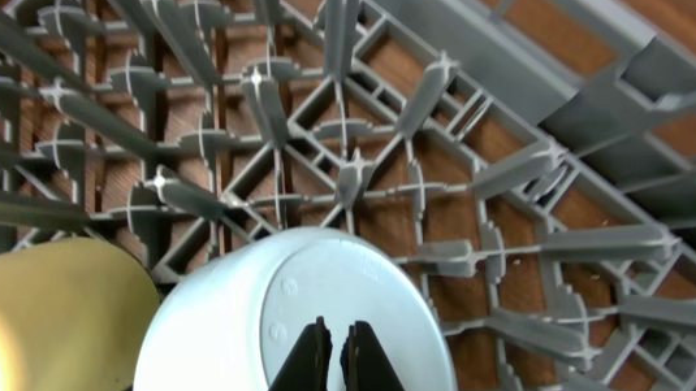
Depth reading at point [615, 246]?
[A] 80 mm
[B] 175 mm
B
Depth reading at point [184, 103]?
[A] 246 mm
[B] 406 mm
A
Depth reading at point [237, 176]?
[A] 227 mm
[B] 359 mm
[C] 566 mm
[D] 144 mm
A
Depth reading at point [461, 203]?
[A] 245 mm
[B] 442 mm
A
